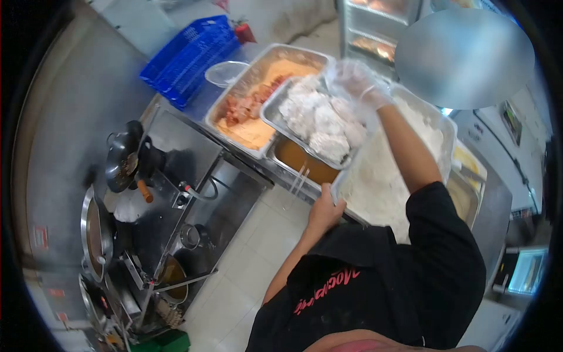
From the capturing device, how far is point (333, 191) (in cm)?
47.9

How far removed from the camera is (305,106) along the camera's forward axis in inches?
18.18

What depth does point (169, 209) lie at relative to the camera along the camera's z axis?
0.778 metres

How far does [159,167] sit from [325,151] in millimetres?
818

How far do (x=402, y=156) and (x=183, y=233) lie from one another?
5.580 feet

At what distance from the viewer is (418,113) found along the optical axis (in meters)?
0.532

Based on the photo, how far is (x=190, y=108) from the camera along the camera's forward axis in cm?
92.7

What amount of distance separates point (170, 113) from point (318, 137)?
3.404 ft

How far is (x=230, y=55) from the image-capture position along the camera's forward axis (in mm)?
916

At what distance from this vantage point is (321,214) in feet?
1.460

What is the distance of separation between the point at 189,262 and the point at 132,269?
0.722 metres

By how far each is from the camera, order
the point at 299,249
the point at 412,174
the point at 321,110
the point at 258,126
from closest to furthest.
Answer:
1. the point at 412,174
2. the point at 299,249
3. the point at 321,110
4. the point at 258,126

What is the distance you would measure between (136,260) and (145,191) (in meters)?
0.620

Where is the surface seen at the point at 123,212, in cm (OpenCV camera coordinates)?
(-107.3, 21.3, 85.5)

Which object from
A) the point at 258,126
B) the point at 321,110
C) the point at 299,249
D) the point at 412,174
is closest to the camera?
the point at 412,174

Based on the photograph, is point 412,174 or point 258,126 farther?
point 258,126

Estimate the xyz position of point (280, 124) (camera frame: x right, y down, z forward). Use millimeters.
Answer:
(-2, -177, 551)

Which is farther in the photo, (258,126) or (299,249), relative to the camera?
(258,126)

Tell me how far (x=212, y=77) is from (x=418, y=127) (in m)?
0.992

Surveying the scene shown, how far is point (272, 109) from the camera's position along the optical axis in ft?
1.781

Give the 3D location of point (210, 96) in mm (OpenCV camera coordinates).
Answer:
(-397, -475, 878)

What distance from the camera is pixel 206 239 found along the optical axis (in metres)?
1.455
